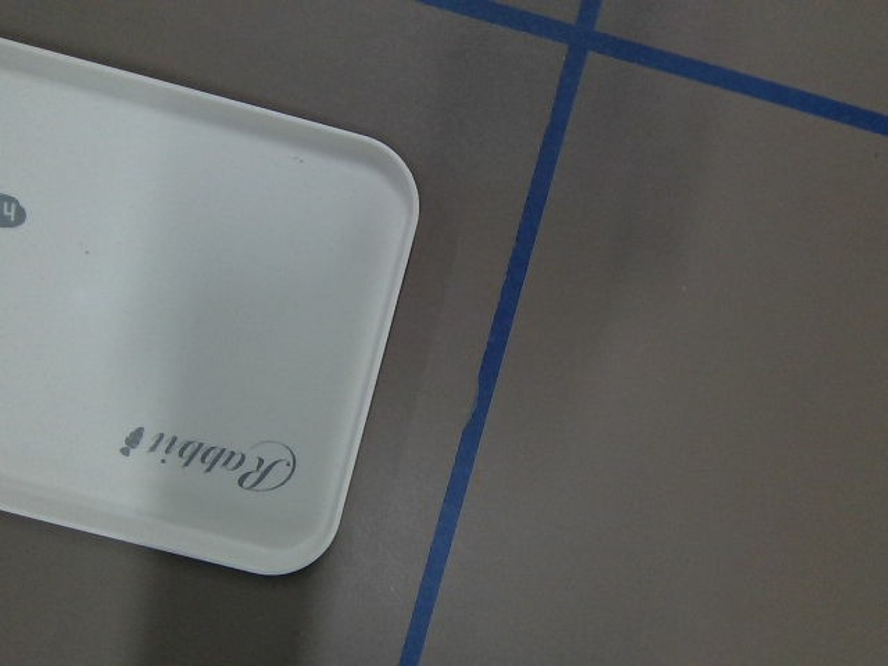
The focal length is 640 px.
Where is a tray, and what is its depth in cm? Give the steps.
Location: (204, 249)
Edge pixels: (103, 534), (217, 98)
Apparent size = √((217 - 103)² + (534 - 98)²) = 451 px
True size ≈ 22.8 cm
Depth = focal length · true size / apparent size = 640 · 22.8 / 451 = 32.4 cm
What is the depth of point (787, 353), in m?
0.34
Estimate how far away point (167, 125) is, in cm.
31.9
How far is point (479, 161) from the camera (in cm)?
32.6
